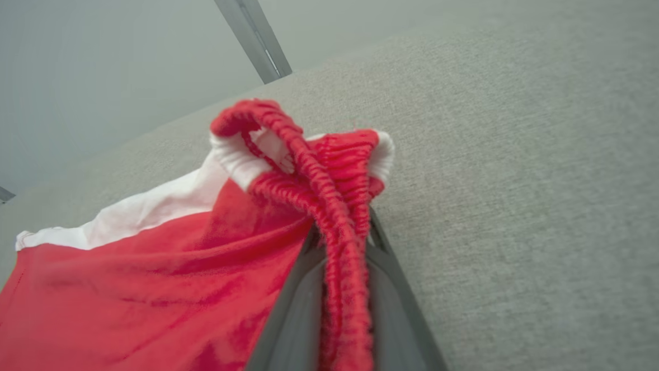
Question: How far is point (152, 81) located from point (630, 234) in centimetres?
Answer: 78.4 centimetres

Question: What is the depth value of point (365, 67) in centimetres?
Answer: 24.9 centimetres

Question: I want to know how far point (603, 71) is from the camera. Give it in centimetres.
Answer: 14.7 centimetres

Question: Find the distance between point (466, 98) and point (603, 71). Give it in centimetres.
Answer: 7.4 centimetres

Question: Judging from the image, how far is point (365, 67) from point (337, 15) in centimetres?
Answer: 38.1 centimetres

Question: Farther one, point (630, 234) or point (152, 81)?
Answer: point (152, 81)

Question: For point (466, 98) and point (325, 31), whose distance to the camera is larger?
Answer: point (325, 31)

